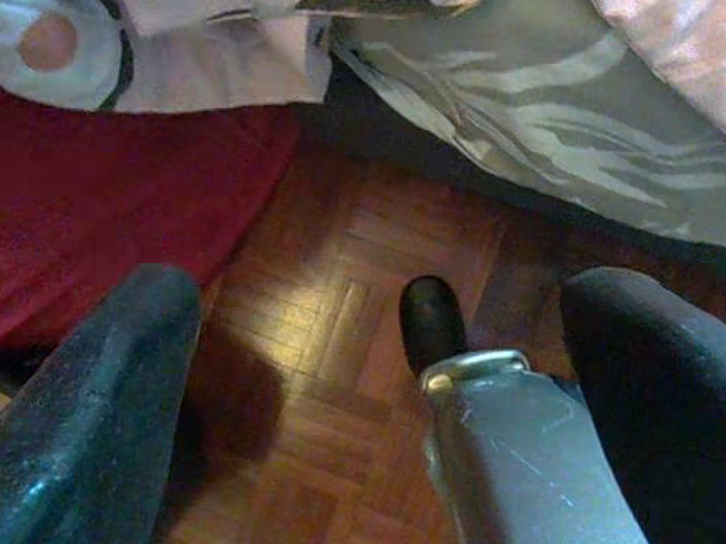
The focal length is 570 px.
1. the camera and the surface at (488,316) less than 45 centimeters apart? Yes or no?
no
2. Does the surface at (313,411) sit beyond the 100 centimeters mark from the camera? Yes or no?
no
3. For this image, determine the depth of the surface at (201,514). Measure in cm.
The surface at (201,514) sits about 67.8 centimeters away.
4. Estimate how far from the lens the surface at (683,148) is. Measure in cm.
Somewhere near 30.2 centimeters.
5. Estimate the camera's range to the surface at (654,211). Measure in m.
Estimated at 0.375 meters.
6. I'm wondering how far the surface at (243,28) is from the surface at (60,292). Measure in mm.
About 269 millimeters apart.
